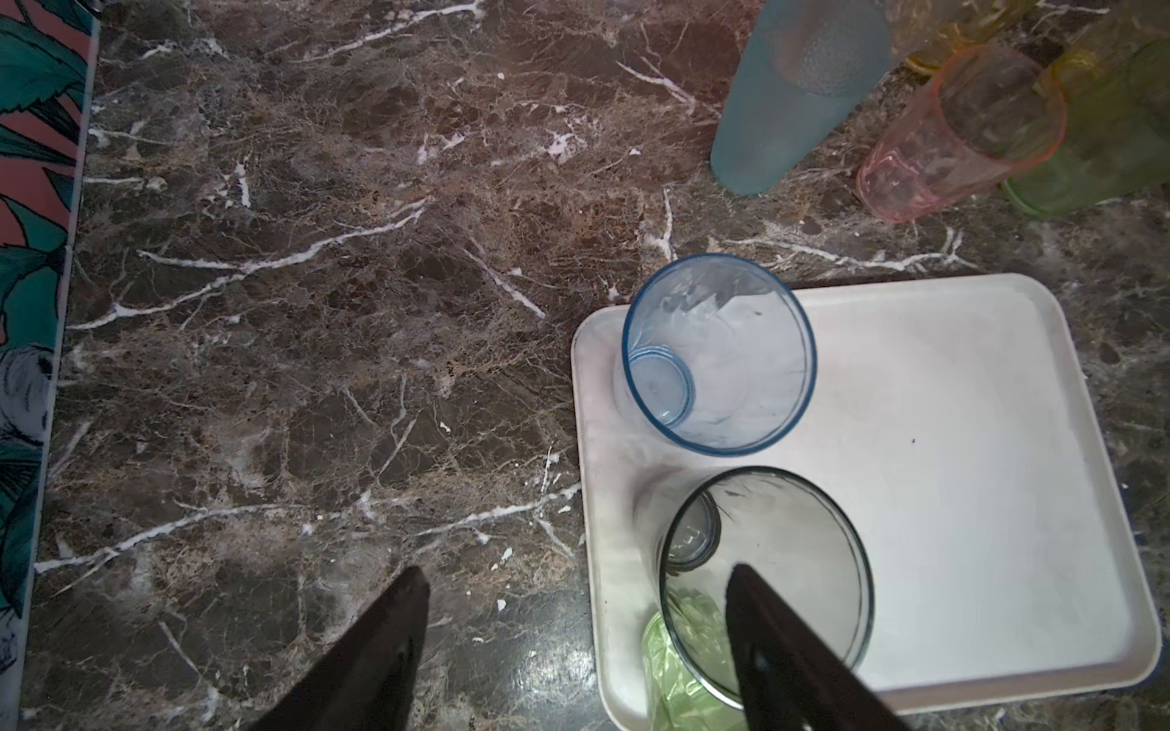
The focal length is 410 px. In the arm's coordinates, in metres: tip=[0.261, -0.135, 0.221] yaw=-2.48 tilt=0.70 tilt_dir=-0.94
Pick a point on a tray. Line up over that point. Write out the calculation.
Tray: pixel (948, 435)
Where the gripper would land: (560, 501)
Error right in the picture ~ 0.292 m
Error up in the picture ~ 0.043 m
Picture right, in the arm's axes = (cos(yaw), sin(yaw)) = (cos(-2.48), sin(-2.48)) = (-0.789, -0.614)
Picture up, in the arm's axes = (-sin(yaw), cos(yaw)) = (0.614, -0.789)
Move = error right * picture right + error up * picture up = 0.292 * (-0.789, -0.614) + 0.043 * (0.614, -0.789) = (-0.204, -0.213) m
Target = tip + move = (0.261, -0.135) + (-0.204, -0.213) = (0.057, -0.348) m
Length of the move = sqrt((-0.204)**2 + (-0.213)**2) = 0.295 m
Already lined up (within 0.02 m)? 0.295 >= 0.02, so no
